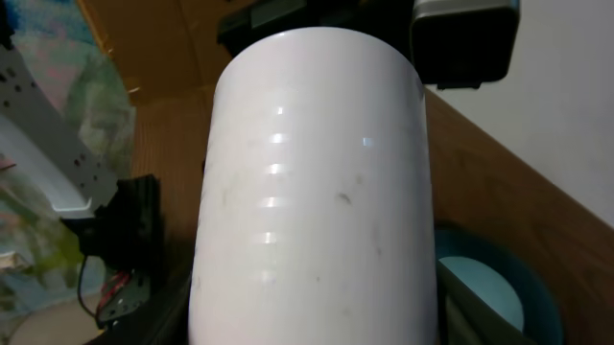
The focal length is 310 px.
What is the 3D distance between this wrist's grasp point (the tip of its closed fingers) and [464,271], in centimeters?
44.0

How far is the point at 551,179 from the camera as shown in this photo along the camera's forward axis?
59.6cm

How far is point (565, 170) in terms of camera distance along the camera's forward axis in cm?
56.5

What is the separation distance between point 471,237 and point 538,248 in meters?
0.137

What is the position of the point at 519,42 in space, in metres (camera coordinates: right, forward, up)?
(0.411, 0.588, 0.245)

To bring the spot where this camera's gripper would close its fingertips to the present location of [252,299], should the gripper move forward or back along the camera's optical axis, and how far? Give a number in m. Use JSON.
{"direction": "back", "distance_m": 0.025}

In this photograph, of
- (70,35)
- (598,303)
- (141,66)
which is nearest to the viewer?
(598,303)

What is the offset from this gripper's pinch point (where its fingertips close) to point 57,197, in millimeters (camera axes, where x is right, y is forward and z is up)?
(-291, 269, 3)

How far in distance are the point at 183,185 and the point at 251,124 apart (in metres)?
0.615

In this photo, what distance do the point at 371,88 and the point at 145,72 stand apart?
0.940 meters

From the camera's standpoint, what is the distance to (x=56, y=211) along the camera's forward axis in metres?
0.375

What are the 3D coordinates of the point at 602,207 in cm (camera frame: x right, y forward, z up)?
(50.6, 52.5, -6.2)

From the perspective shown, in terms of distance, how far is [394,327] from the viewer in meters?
0.069

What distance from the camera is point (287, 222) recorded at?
7.2cm

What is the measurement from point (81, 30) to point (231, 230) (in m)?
1.207

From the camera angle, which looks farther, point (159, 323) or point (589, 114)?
point (589, 114)

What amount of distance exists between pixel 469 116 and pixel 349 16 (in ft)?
2.408

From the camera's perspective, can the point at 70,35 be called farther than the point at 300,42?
Yes

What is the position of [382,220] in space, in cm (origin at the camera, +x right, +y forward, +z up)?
(1.9, 7.5, -1.2)

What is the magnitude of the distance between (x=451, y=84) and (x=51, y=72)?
1220 mm

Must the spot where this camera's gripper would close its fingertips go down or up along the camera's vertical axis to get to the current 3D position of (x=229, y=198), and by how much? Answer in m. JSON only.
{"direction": "up", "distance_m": 0.028}

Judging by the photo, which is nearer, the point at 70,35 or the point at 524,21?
the point at 524,21

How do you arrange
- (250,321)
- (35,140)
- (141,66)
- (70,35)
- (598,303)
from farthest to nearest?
(70,35) > (141,66) > (598,303) > (35,140) > (250,321)

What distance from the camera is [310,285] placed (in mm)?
68

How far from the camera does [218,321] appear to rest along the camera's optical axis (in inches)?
2.86

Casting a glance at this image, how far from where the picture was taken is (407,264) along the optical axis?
0.248 feet

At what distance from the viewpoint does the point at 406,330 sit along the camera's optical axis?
0.232 ft
